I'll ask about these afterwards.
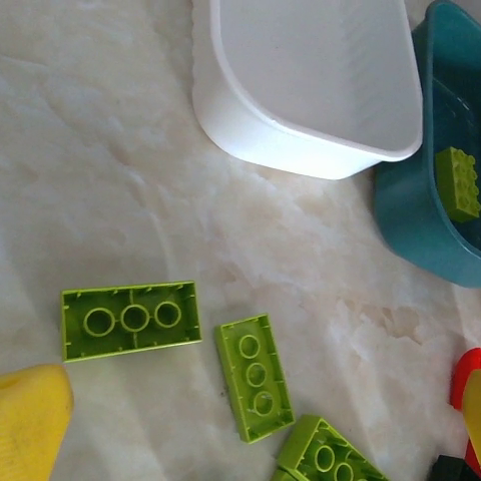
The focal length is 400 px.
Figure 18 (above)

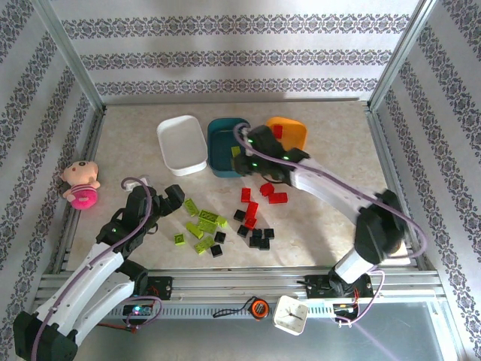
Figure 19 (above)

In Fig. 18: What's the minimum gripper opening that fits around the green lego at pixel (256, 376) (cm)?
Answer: 3.4
